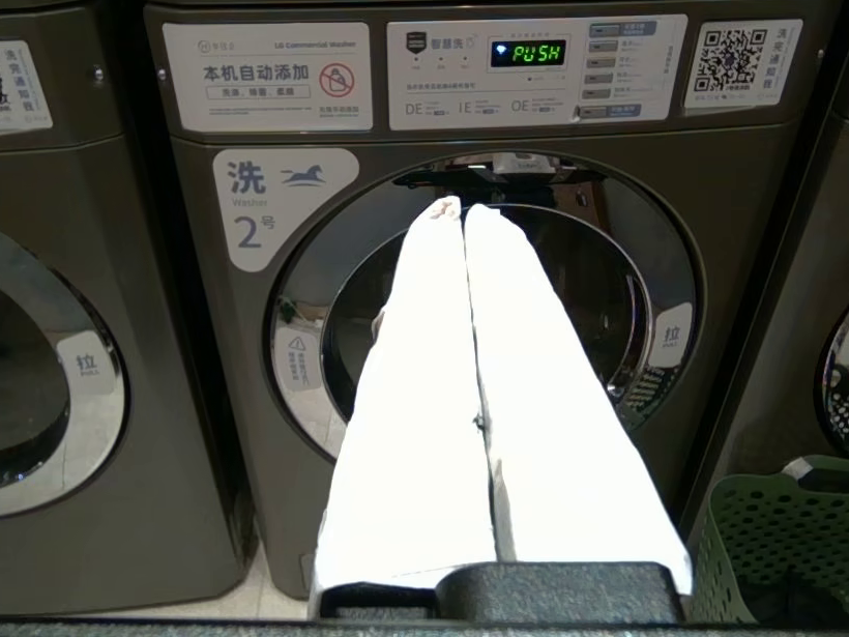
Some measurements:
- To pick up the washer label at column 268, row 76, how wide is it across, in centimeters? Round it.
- 10 cm
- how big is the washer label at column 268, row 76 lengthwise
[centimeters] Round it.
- 19 cm
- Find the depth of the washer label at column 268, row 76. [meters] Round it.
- 0.64 m
